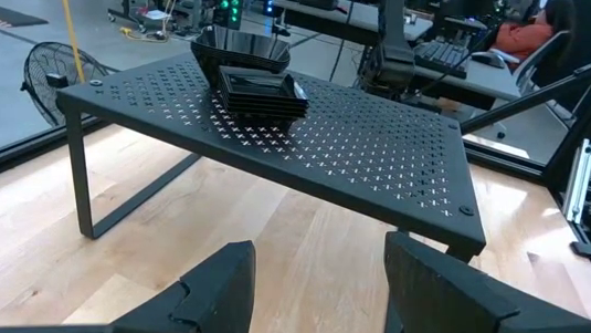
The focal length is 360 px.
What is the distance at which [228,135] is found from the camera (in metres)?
0.267

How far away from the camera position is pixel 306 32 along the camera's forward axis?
121.8 centimetres

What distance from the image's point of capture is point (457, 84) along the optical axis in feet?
3.562

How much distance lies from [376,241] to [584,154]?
1.577 feet

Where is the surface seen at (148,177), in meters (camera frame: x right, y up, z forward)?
(-0.193, -0.015, 0.462)

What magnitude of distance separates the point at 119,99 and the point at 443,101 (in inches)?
41.29

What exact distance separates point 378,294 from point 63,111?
1.113ft

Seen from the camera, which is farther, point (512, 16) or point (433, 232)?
point (512, 16)

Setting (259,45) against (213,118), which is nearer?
(213,118)

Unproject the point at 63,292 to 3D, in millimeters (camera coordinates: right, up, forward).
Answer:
(-201, -109, 296)

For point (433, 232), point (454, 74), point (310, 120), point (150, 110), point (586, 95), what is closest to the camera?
point (433, 232)

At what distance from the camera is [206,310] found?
6.1 centimetres

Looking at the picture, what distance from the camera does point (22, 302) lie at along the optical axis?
280 millimetres

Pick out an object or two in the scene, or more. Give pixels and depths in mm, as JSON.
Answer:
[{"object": "deeper dish", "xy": [240, 53], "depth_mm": 319}]

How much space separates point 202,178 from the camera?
0.486 meters

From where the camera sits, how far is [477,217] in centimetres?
24.2

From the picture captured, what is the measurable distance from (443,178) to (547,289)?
29.3cm

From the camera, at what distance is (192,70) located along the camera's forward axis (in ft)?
1.236
